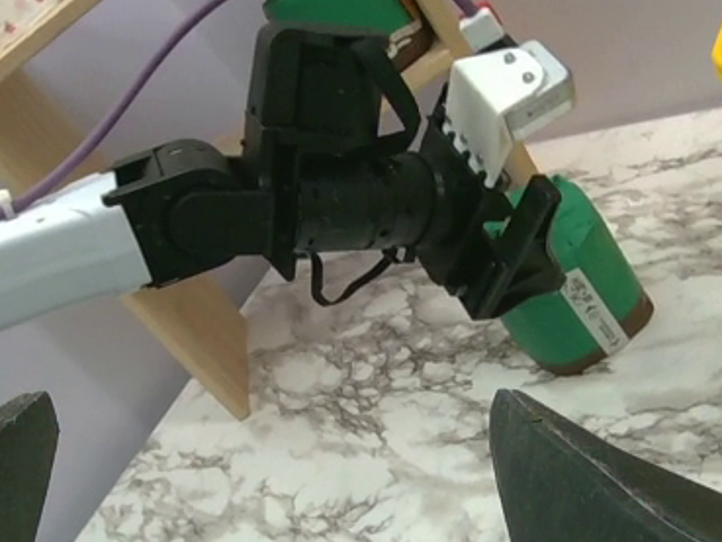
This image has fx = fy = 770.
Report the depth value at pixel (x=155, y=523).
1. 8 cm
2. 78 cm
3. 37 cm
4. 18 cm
2
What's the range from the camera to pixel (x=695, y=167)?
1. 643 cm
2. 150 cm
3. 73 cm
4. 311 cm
3
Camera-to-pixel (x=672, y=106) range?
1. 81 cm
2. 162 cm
1
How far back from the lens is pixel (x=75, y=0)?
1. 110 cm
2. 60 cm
2
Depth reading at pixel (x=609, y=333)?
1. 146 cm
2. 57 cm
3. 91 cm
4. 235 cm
2
